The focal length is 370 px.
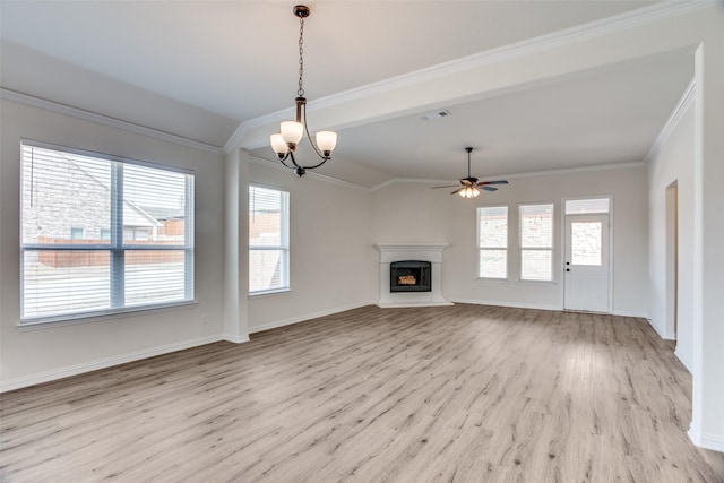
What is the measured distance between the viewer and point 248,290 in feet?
17.8

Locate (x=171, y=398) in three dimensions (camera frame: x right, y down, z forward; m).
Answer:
(-1.68, 1.39, 3.25)

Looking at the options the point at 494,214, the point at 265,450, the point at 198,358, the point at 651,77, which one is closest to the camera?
the point at 265,450

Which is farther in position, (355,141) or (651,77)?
(355,141)

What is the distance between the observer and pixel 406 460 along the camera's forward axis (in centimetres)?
234

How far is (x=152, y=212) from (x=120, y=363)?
5.85 ft

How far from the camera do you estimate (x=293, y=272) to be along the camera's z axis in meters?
6.50

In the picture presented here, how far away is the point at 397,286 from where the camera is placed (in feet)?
27.4

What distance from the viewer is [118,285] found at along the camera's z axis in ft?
13.8

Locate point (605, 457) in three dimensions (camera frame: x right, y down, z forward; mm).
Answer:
(1577, 1398, 2385)

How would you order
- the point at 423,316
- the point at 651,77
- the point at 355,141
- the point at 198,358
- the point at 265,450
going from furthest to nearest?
the point at 423,316 > the point at 355,141 > the point at 198,358 > the point at 651,77 > the point at 265,450

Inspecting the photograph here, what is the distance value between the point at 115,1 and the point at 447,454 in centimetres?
378

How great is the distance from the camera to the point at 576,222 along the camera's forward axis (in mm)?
7512

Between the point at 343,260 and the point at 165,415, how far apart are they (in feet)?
16.4

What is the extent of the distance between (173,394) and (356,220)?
5.36 m

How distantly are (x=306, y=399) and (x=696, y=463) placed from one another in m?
2.76

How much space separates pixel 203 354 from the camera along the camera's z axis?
15.0ft

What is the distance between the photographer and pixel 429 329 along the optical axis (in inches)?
235

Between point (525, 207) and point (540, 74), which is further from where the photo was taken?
point (525, 207)

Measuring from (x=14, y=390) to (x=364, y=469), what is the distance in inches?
133

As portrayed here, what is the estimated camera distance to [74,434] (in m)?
2.63

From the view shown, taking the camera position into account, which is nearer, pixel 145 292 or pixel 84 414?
pixel 84 414

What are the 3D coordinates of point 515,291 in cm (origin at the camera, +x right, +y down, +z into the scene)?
(336, 109, 808)
